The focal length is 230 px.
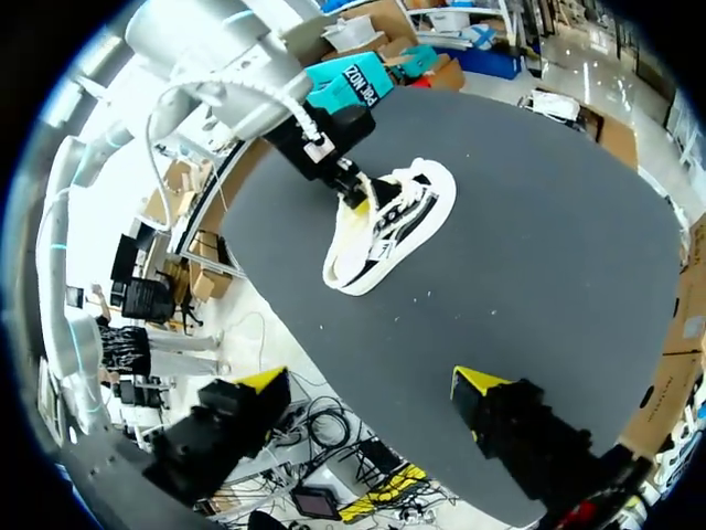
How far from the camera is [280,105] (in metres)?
0.15

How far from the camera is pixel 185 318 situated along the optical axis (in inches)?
83.67

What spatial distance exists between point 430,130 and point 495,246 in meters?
0.29

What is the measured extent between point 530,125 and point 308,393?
1.40 metres

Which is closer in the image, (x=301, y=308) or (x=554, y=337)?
(x=554, y=337)

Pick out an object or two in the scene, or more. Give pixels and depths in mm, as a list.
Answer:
- shoe [386, 226]: 310 mm

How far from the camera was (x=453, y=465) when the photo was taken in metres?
0.24

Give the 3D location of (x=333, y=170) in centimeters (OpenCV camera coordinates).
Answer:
(-3.9, -12.7, 24.0)

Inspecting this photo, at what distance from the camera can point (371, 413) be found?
1.026 ft

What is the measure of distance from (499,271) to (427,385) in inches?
7.41

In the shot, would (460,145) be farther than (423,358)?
Yes

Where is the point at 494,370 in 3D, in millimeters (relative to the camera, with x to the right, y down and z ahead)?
(166, 116, 256)

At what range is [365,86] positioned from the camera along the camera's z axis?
1.485ft

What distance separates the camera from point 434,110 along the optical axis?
1.367 ft

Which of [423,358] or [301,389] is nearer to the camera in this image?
[423,358]

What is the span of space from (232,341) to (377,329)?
1.83m

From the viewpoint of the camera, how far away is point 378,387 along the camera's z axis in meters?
0.32

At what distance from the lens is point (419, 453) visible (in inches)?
10.36
